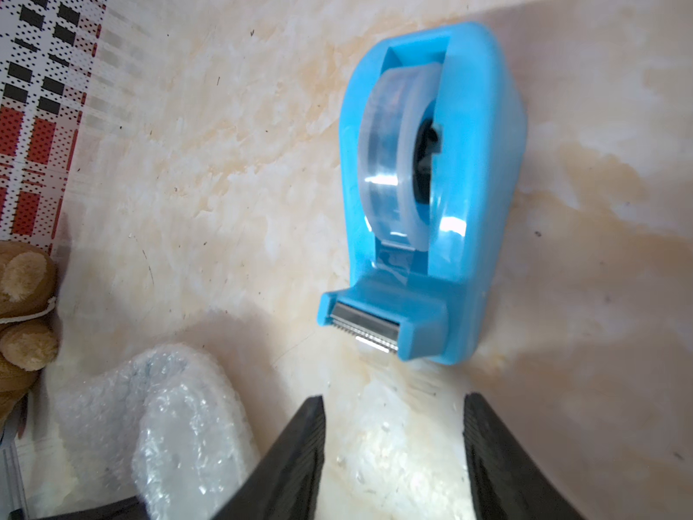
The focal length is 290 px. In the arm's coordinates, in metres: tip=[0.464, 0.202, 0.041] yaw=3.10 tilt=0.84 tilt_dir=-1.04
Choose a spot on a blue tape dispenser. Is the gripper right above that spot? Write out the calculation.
Blue tape dispenser: pixel (431, 111)
Going straight down, the gripper lands at: (424, 403)
Offset right in the picture ≈ 0.025 m
Offset up in the picture ≈ 0.086 m
Picture right, in the arm's axes = (cos(yaw), sin(yaw)) = (cos(3.10), sin(3.10)) = (-0.999, 0.042)
Picture up, in the arm's axes = (-sin(yaw), cos(yaw)) = (-0.042, -0.999)
Move = offset right · picture right + offset up · picture up = 0.025 · (-0.999, 0.042) + 0.086 · (-0.042, -0.999) = (-0.029, -0.085) m
Goal = tip + move = (0.464, 0.202) + (-0.029, -0.085) = (0.435, 0.117) m
Distance to move = √((-0.029)² + (-0.085)²) = 0.090 m
Lined up (within 0.02 m)? 0.090 ≥ 0.02, so no
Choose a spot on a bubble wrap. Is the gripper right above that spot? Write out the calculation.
Bubble wrap: pixel (154, 427)
Going straight down, the gripper lands at: (424, 403)
Offset right in the picture ≈ -0.136 m
Offset up in the picture ≈ -0.022 m
Picture right, in the arm's axes = (cos(yaw), sin(yaw)) = (cos(3.10), sin(3.10)) = (-0.999, 0.042)
Picture up, in the arm's axes = (-sin(yaw), cos(yaw)) = (-0.042, -0.999)
Move = offset right · picture right + offset up · picture up = -0.136 · (-0.999, 0.042) + (-0.022) · (-0.042, -0.999) = (0.137, 0.016) m
Goal = tip + move = (0.464, 0.202) + (0.137, 0.016) = (0.601, 0.218) m
Distance to move = √(0.137² + 0.016²) = 0.138 m
Lined up (within 0.02 m)? 0.138 ≥ 0.02, so no
